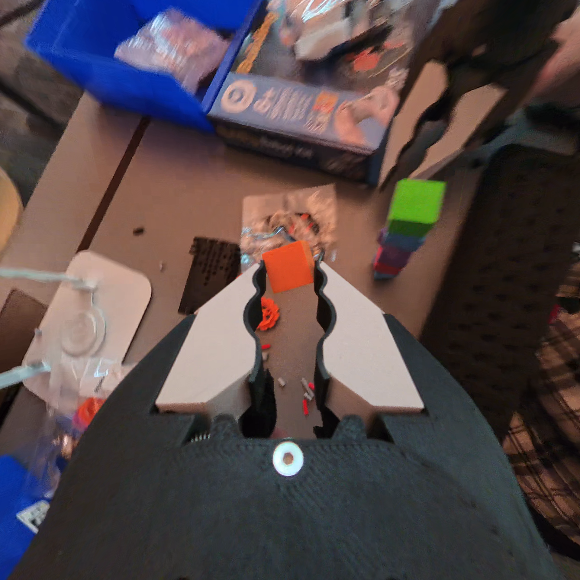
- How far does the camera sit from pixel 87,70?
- 34.3 centimeters
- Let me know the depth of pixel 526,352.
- 23.5 centimeters
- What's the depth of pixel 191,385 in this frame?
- 6.8 centimeters
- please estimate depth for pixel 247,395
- 7.1 centimeters
